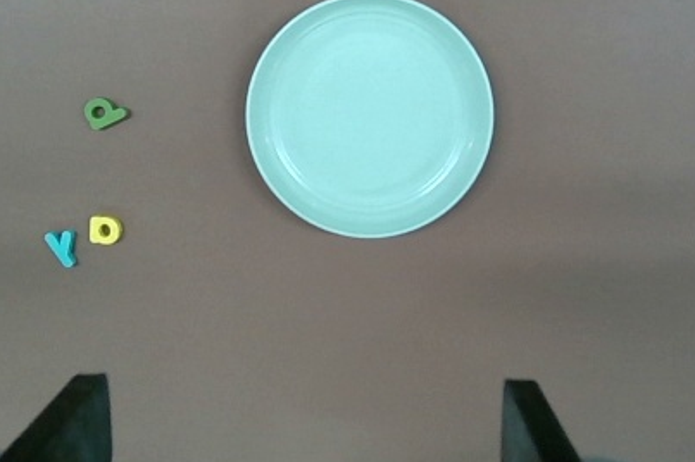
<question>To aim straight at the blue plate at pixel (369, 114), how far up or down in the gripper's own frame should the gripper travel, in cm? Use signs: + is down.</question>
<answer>-4.4</answer>
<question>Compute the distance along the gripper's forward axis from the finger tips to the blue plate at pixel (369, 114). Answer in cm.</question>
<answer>39.6</answer>
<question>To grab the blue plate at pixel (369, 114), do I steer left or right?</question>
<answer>right</answer>
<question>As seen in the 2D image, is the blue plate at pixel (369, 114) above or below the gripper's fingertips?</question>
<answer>above</answer>
